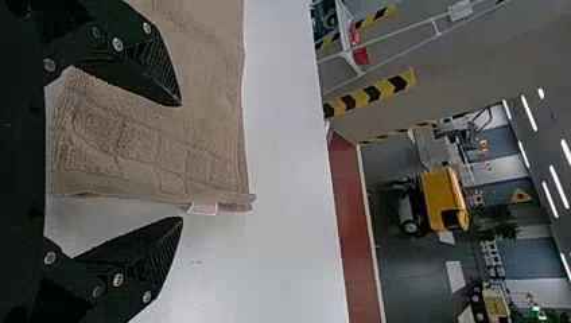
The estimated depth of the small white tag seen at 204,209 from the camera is 253 millimeters.
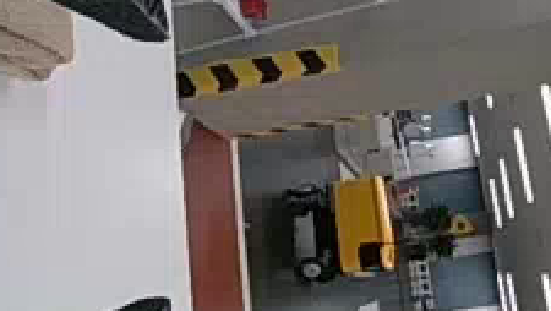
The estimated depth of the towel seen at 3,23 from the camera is 375 millimeters.
